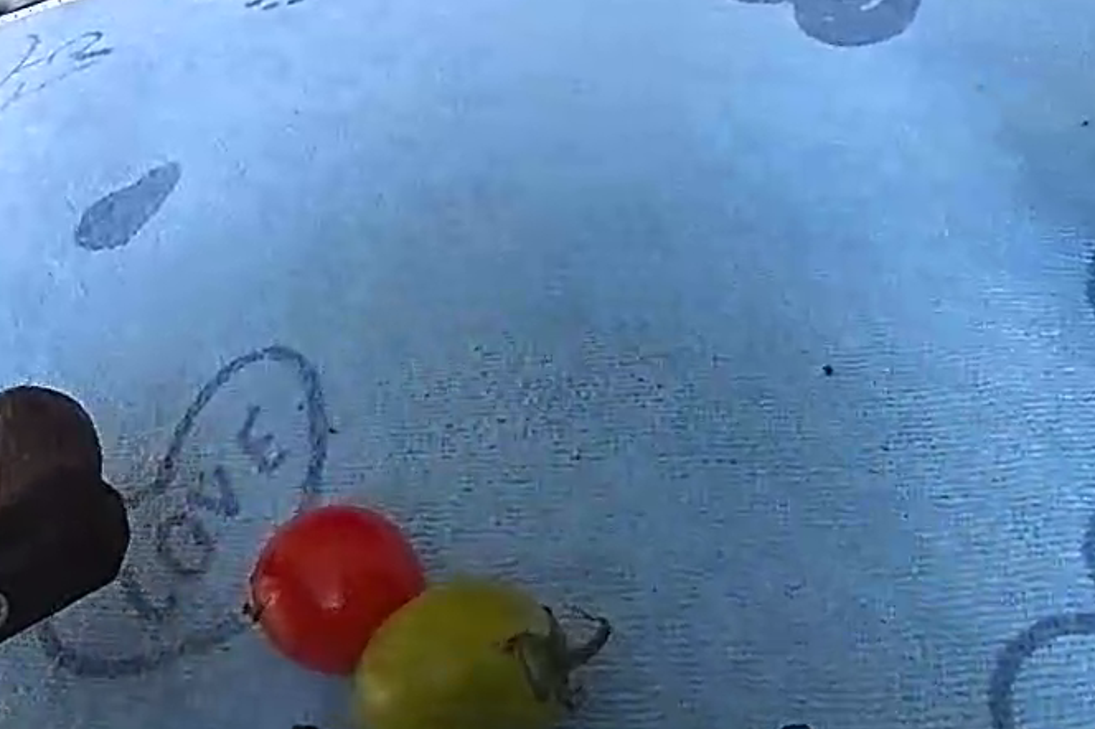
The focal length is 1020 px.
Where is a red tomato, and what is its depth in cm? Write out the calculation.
Pixel: (333, 586)
Edges: (272, 647), (387, 518)
Apparent span = sqrt((387 - 272)^2 + (647 - 518)^2) = 173 px
Physical span ≈ 2.8 cm
Distance from the camera = focal length * physical span / apparent span = 1020 * 2.8 / 173 = 16.5 cm
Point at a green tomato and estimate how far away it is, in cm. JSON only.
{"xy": [462, 670], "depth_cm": 13.7}
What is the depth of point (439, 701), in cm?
13.7
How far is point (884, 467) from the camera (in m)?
0.166
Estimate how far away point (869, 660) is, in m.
0.146
